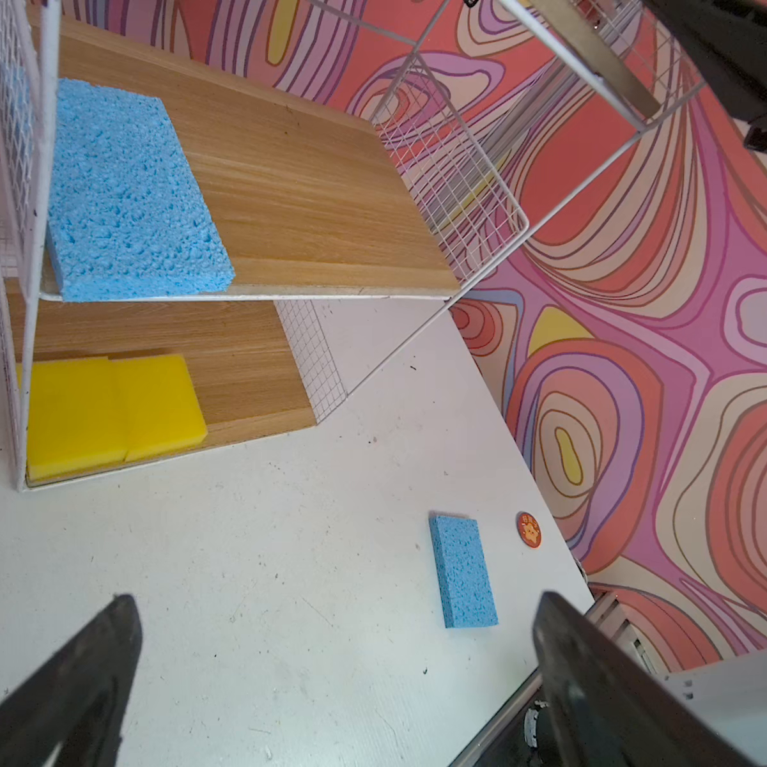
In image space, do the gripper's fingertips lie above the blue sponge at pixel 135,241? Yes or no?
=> No.
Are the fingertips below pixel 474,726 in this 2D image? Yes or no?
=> No.
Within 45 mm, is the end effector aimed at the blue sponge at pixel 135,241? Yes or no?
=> No
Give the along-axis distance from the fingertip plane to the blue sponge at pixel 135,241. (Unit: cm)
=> Close to 13.9 cm.
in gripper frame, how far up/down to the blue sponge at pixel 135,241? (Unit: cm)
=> It's 5.2 cm up.
